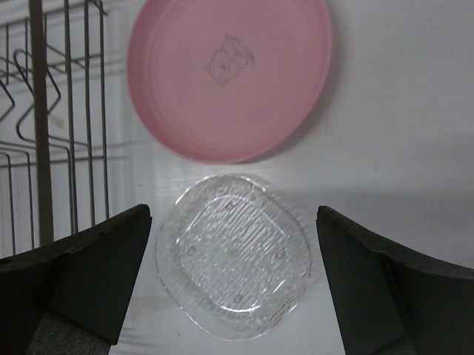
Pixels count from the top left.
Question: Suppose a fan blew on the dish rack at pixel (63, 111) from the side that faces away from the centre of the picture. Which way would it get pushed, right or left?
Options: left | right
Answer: right

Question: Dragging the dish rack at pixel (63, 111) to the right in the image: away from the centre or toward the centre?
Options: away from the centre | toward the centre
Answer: toward the centre

